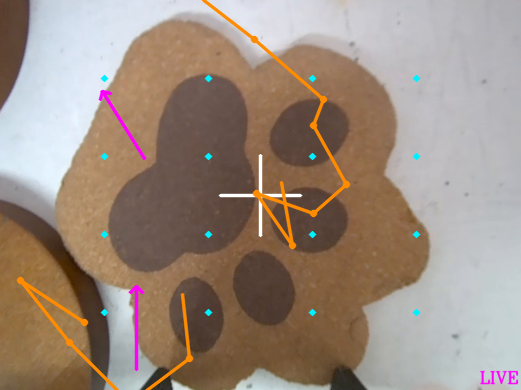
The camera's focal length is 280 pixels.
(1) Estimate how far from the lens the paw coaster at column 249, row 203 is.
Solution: 9.3 cm
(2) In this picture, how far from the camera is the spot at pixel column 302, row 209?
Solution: 9.2 cm
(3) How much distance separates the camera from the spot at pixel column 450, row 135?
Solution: 9.6 cm
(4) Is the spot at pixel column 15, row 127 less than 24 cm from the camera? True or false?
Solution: true
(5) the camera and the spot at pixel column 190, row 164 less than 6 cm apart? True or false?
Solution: false
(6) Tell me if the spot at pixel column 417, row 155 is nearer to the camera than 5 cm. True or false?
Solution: false
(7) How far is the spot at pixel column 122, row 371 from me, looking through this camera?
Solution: 10.1 cm
